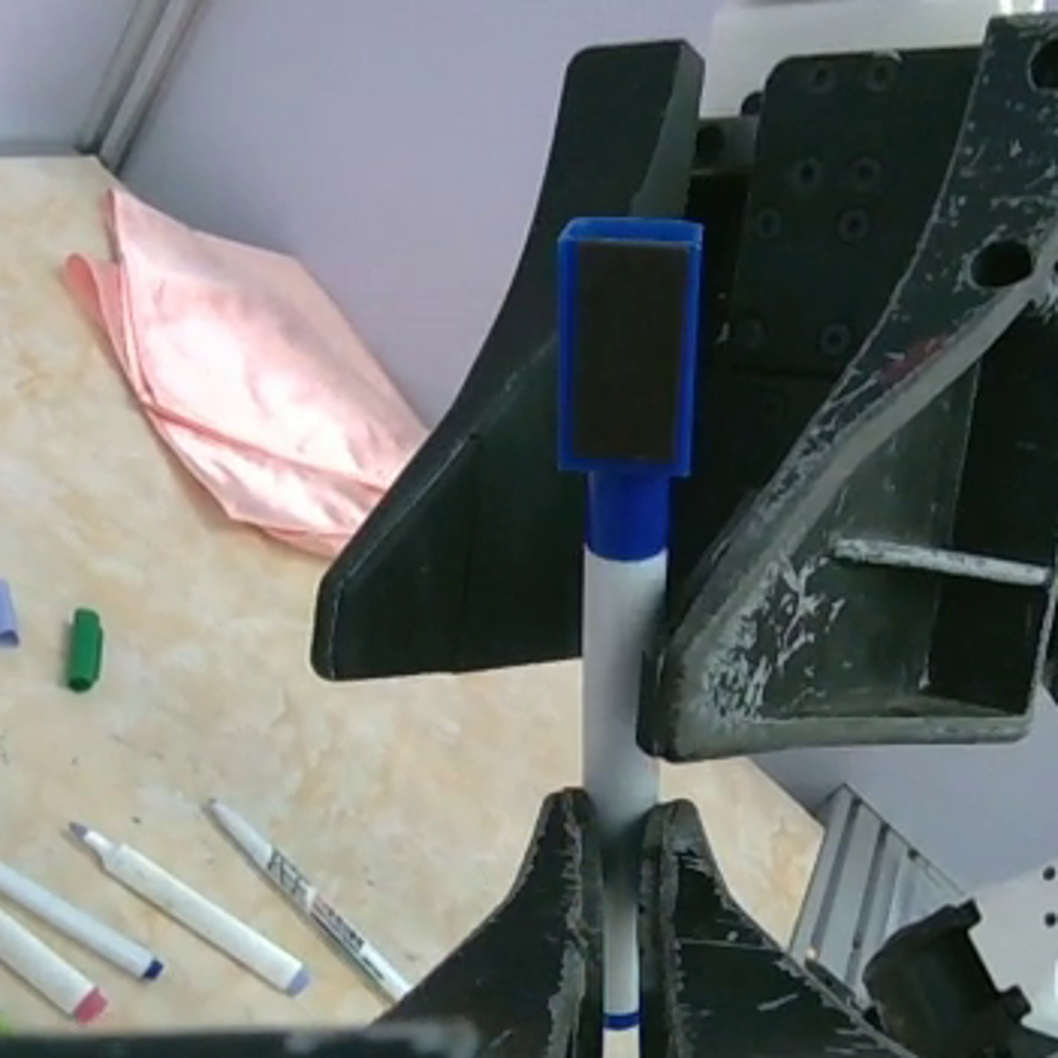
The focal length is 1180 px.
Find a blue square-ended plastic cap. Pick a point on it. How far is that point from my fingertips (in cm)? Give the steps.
Where the fingertips would meet: at (631, 829), depth: about 14.9 cm
Blue square-ended plastic cap: at (625, 269), depth: about 10.7 cm
Ahead = object depth - fingertip depth = 10.7 - 14.9 = -4.2 cm
Right of the fingertips: about -0.1 cm
Down from the fingertips: about -5.6 cm
Total distance = sqrt(ahead^2 + right^2 + down^2) = sqrt((-4.2)^2 + (-0.1)^2 + (-5.6)^2) = 7.0 cm
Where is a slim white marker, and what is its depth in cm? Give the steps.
Location: (122, 863)
Edge pixels: (69, 825), (306, 987)
Apparent span = sqrt((306 - 69)^2 + (987 - 825)^2) = 287 px
True span: about 11.2 cm
Depth = focal length * true span / apparent span = 1180 * 11.2 / 287 = 46.0 cm
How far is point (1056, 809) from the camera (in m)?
0.858
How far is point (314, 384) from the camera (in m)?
0.792
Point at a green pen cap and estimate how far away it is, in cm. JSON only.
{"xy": [82, 643], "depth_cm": 51.9}
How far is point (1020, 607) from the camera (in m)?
0.169
